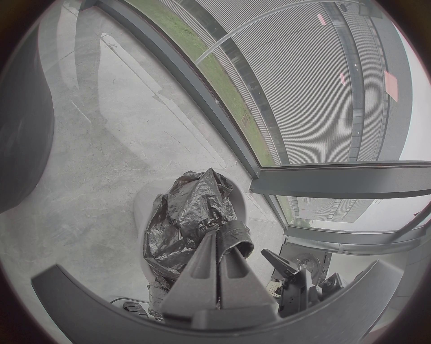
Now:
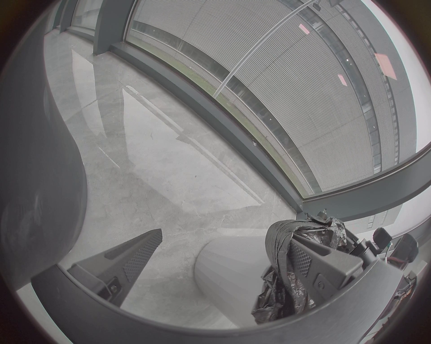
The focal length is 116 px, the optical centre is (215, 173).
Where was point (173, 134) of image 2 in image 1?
[134, 81]
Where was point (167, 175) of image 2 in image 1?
[121, 117]
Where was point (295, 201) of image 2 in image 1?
[251, 167]
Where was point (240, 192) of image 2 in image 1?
[191, 143]
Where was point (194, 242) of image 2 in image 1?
[137, 180]
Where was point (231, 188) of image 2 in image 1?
[183, 138]
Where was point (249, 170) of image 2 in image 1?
[207, 126]
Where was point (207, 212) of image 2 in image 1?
[154, 154]
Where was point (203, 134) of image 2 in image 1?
[164, 84]
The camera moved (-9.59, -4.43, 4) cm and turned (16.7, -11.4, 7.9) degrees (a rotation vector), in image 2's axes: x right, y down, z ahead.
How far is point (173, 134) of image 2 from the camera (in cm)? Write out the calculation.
In image 1: (134, 81)
Lens distortion: too large to triangulate
Depth by eye ≈ 33.9 cm
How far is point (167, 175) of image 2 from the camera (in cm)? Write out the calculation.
In image 1: (121, 117)
Lens distortion: too large to triangulate
Depth by eye ≈ 29.3 cm
